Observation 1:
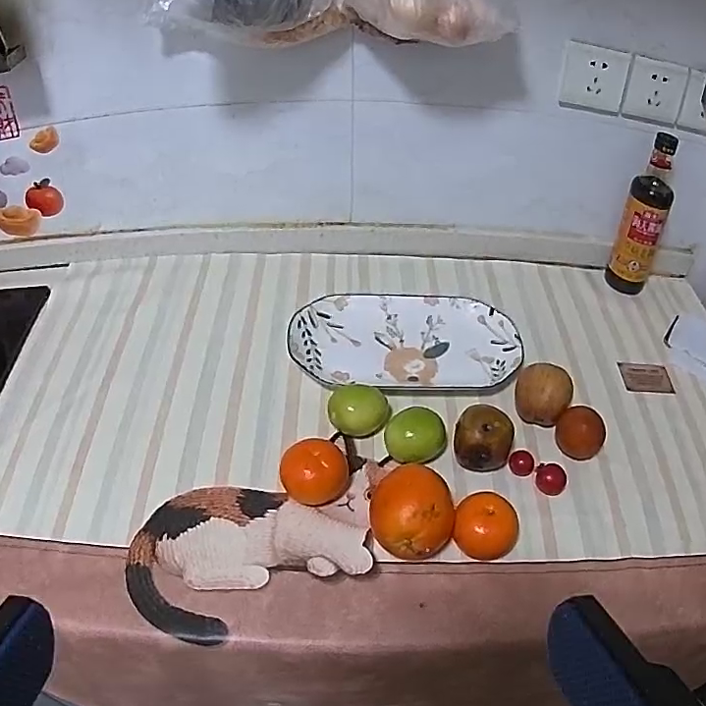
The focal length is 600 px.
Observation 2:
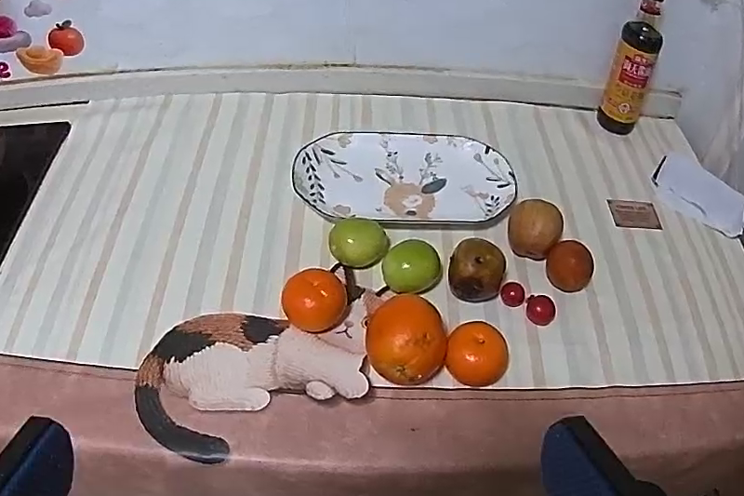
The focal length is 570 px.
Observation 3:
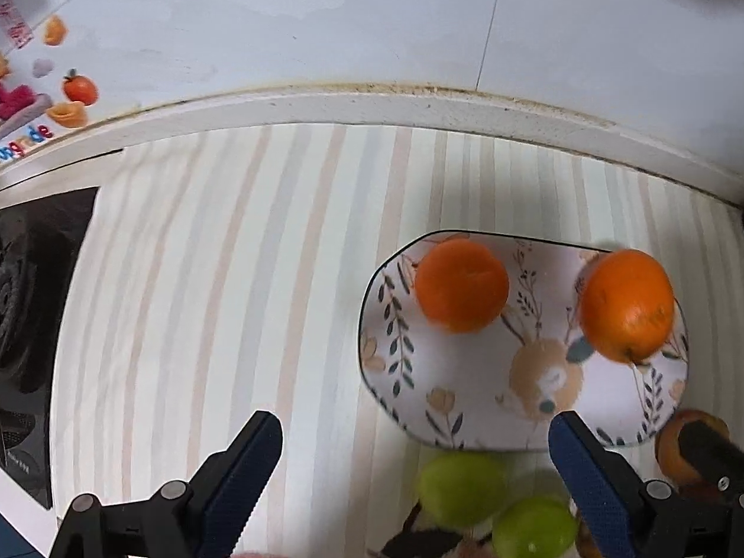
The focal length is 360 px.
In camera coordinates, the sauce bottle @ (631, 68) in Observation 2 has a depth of 68.6 centimeters.
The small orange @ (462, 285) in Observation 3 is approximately 6.2 centimeters in width.
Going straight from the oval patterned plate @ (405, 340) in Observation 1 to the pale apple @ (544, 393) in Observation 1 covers 18.8 centimeters.
